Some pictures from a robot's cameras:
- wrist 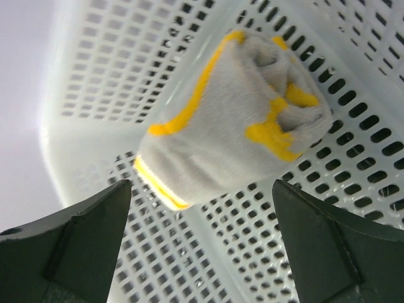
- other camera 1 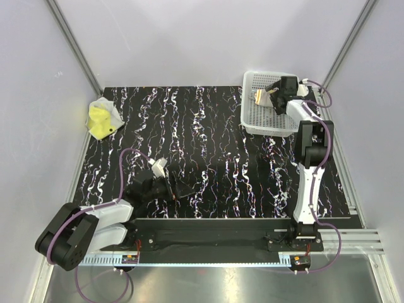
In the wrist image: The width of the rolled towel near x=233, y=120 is 2.6 in.
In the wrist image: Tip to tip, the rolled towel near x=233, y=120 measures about 5.4 in.
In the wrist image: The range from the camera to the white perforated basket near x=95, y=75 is 7.7 in.
